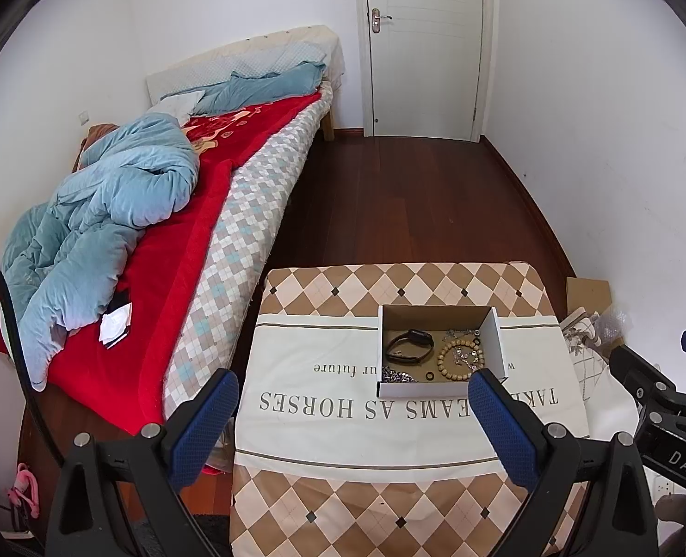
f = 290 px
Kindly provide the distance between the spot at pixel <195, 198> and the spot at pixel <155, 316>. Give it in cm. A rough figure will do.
Approximately 38 centimeters.
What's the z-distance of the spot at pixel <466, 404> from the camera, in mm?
Approximately 363 millimeters.
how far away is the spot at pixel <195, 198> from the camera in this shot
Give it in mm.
Approximately 684 millimeters.
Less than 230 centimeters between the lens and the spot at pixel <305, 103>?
Yes.
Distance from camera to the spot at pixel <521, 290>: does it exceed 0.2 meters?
Yes.
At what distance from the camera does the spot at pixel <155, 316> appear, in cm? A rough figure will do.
Approximately 45 centimeters.
